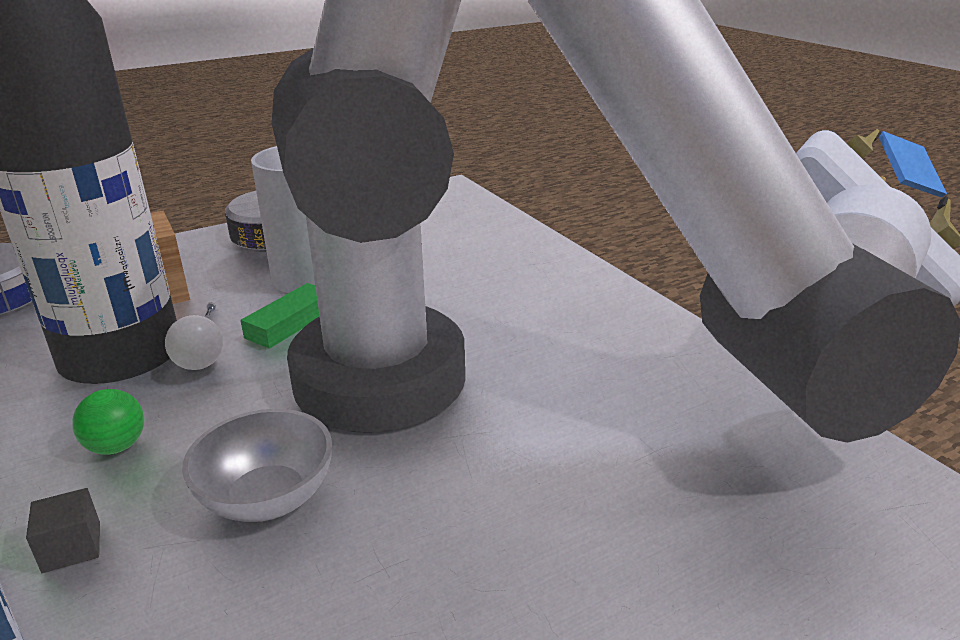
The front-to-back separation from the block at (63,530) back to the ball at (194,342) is 0.145 m.
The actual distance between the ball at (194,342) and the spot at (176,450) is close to 0.086 m.
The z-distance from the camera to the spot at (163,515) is 0.426 m.
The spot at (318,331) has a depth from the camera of 0.528 m.
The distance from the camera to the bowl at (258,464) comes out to 0.454 m.
